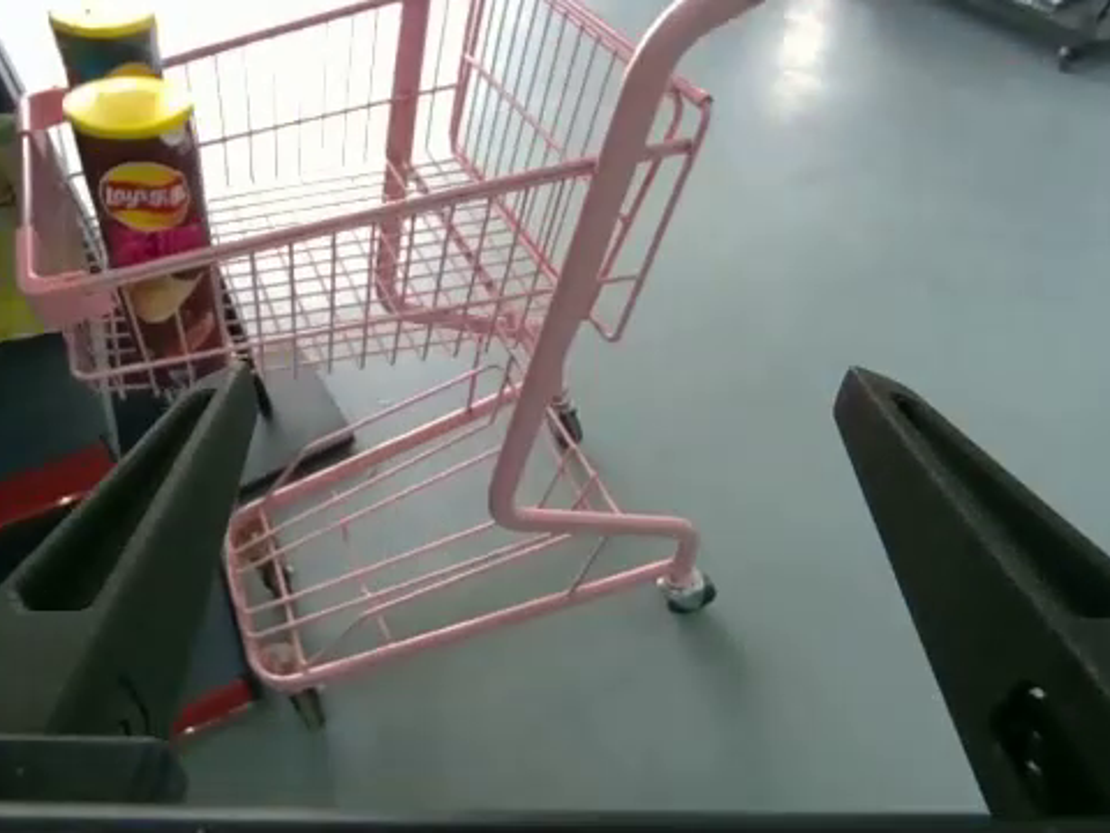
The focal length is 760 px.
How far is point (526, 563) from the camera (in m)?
1.132
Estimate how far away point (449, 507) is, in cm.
120.8
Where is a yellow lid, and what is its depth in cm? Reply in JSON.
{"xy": [121, 105], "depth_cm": 43.5}
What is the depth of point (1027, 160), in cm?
189.7
